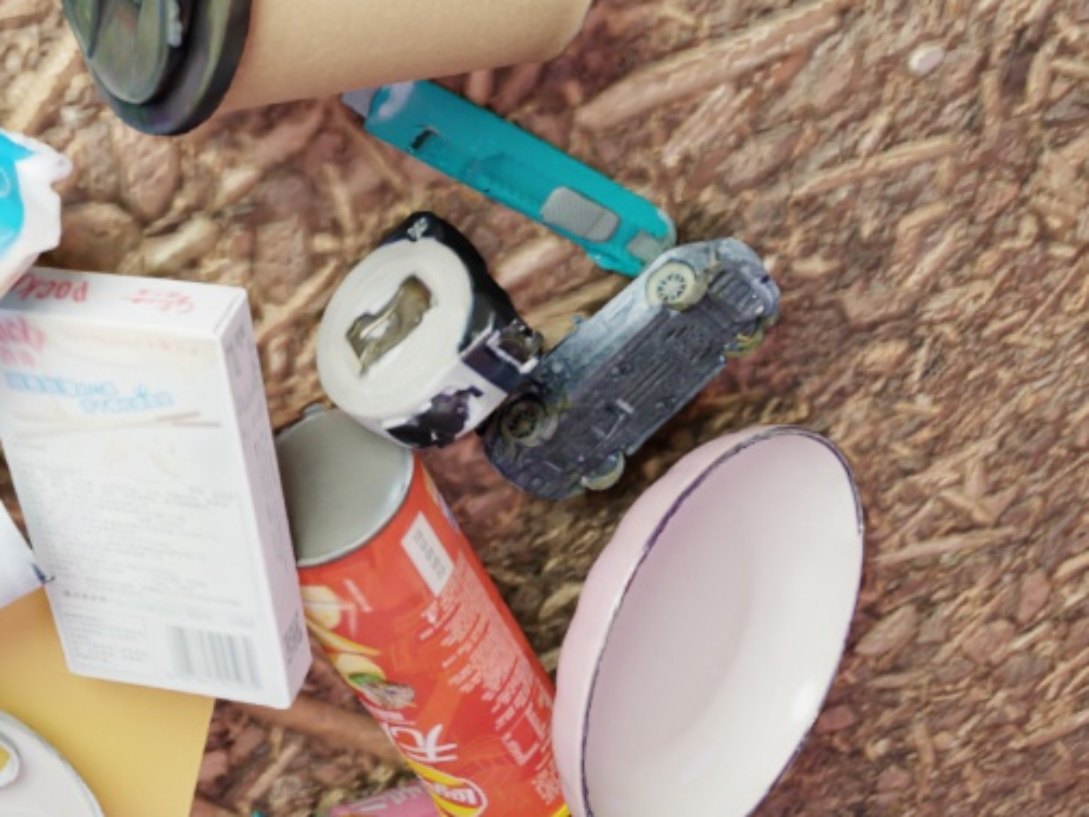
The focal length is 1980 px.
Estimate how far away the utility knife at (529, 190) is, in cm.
65.0
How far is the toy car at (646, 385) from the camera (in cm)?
71.2
